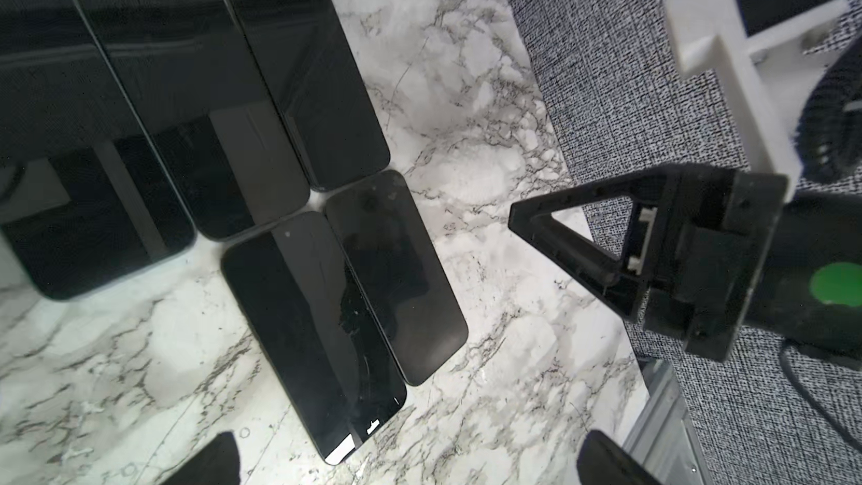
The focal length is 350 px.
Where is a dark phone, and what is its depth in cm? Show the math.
Location: (373, 216)
Edge pixels: (358, 183), (444, 361)
Size in pixels = sqrt((444 - 358)**2 + (361 - 183)**2) = 198 px
Actual size ~ 14.6 cm
Distance = focal length * actual size / size in pixels = 350 * 14.6 / 198 = 25.8 cm
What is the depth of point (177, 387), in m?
0.19
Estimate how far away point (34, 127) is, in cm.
16.5
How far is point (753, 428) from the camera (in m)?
0.44
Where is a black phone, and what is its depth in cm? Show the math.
Location: (287, 272)
Edge pixels: (267, 232), (371, 435)
Size in pixels = sqrt((371 - 267)**2 + (435 - 232)**2) = 228 px
Actual size ~ 14.5 cm
Distance = focal length * actual size / size in pixels = 350 * 14.5 / 228 = 22.3 cm
